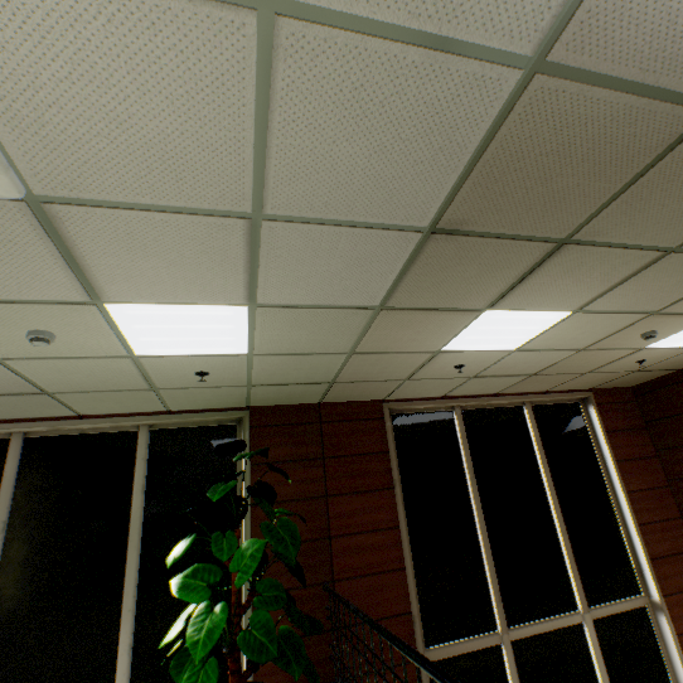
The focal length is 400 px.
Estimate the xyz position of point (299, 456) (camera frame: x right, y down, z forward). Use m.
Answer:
(-0.57, 1.59, 5.61)

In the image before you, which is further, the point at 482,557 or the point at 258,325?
the point at 482,557

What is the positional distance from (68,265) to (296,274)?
1.30 m

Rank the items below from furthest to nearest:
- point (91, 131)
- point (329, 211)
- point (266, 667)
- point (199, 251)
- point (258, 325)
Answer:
point (266, 667)
point (258, 325)
point (199, 251)
point (329, 211)
point (91, 131)

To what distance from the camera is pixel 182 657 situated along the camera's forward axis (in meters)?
3.71

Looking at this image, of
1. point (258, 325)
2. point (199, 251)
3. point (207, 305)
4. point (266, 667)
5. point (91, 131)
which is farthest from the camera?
point (266, 667)

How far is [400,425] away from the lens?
6.29 m

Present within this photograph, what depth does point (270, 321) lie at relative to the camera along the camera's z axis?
131 inches

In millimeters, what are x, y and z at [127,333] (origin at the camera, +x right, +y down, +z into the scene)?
(-1669, -66, 3283)

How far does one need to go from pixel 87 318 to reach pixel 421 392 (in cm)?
439

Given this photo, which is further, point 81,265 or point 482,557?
point 482,557

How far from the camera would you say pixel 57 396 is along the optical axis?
14.8ft

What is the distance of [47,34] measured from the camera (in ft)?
4.32

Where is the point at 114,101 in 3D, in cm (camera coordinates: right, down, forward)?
(-83, -88, 153)

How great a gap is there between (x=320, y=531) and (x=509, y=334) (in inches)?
136

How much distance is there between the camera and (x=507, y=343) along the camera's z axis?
14.4ft

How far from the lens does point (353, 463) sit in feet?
18.8

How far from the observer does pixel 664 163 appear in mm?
2030

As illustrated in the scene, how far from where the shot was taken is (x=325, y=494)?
5494 millimetres

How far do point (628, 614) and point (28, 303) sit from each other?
27.3 feet

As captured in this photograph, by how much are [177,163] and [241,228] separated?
0.49 m

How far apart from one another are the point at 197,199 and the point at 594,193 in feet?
7.07

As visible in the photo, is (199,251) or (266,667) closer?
(199,251)
